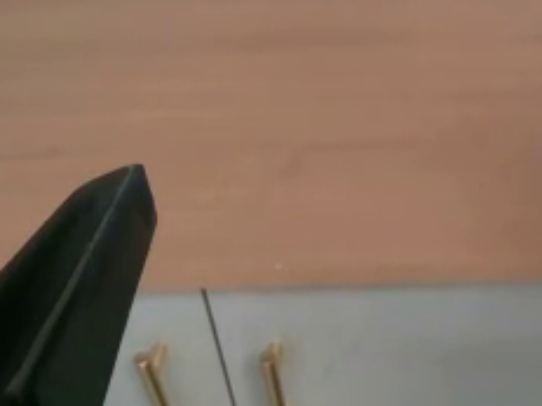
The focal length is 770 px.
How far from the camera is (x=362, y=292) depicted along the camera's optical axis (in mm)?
438

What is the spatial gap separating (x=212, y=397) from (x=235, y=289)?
0.412 ft

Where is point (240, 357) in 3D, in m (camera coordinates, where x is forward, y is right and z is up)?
(0.500, -0.019, -0.100)

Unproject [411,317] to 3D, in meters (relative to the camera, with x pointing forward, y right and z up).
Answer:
(0.454, 0.084, -0.070)

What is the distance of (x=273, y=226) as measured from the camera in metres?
0.444

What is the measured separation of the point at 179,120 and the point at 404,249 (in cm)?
19.4

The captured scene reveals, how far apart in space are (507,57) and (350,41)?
0.120m

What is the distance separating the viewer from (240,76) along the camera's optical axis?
0.566 metres

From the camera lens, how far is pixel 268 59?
1.901 ft

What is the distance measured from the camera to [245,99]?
0.542m

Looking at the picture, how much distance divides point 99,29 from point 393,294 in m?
0.347

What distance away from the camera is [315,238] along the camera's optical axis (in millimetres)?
431

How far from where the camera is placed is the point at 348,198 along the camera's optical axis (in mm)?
454

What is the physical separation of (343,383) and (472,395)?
3.57 inches

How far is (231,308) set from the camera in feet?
1.506

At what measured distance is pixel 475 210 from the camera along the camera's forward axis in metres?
0.435

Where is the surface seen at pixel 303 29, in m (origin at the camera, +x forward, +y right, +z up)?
(0.608, 0.026, 0.136)

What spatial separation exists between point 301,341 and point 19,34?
351 millimetres
